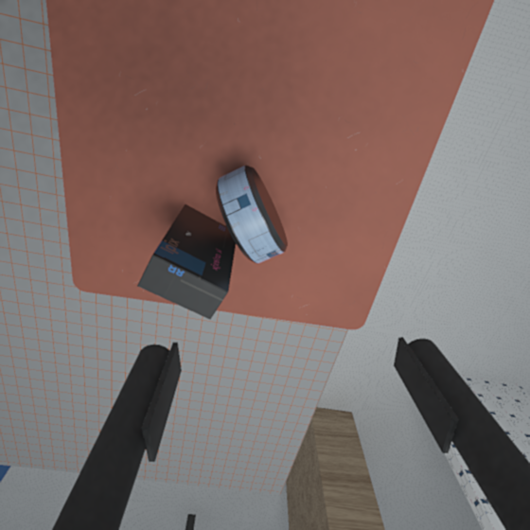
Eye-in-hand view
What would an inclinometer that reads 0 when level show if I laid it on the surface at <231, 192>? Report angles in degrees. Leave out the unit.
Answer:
52
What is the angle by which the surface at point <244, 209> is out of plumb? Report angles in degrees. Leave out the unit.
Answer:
64
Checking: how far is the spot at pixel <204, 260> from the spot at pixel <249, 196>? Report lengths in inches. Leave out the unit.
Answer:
2.5
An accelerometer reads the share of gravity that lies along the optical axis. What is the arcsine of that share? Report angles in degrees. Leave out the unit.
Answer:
62
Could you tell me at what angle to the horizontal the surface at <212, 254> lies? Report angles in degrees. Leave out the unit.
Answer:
90
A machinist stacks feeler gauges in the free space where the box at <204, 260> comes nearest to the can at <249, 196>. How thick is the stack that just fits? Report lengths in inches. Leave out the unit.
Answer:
0.5
